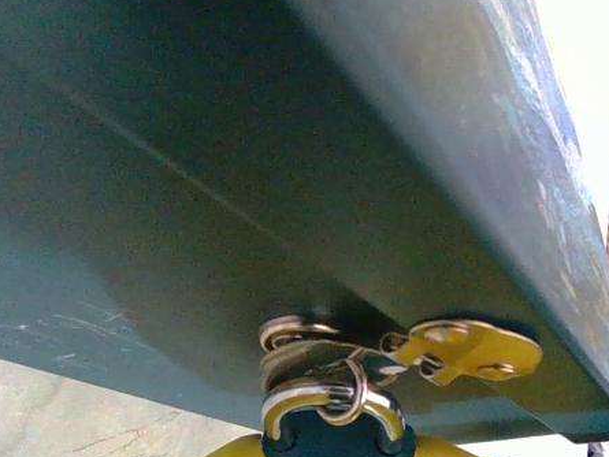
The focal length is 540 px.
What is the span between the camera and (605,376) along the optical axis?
8.1 centimetres

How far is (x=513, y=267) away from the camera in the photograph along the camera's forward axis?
0.180 ft

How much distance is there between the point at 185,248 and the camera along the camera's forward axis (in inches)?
2.44

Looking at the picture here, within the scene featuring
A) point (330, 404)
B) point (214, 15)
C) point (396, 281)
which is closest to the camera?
point (214, 15)

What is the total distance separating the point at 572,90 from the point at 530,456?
0.282m

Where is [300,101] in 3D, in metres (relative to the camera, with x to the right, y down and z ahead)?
(0.000, -0.009, 0.039)

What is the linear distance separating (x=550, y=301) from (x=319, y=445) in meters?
0.043

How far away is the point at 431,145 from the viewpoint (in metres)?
0.043

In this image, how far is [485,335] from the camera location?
6.3 cm

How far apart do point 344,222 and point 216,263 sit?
21 mm

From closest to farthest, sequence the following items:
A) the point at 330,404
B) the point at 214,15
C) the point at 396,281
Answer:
the point at 214,15
the point at 396,281
the point at 330,404

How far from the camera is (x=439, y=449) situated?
81 mm

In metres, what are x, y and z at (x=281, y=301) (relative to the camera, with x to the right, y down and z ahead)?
(-0.003, 0.010, 0.071)

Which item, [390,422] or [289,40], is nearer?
[289,40]

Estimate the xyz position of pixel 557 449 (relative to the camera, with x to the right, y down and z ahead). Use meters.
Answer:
(0.223, 0.194, 0.444)

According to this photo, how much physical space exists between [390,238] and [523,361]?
3.3cm

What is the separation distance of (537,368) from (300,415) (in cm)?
3.8

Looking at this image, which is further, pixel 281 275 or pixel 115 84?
pixel 281 275

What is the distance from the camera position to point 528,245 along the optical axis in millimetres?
60

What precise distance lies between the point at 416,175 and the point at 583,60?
1.460ft

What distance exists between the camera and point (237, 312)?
0.247ft

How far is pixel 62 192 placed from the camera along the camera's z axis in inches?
2.14

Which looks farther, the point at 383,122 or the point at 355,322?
the point at 355,322
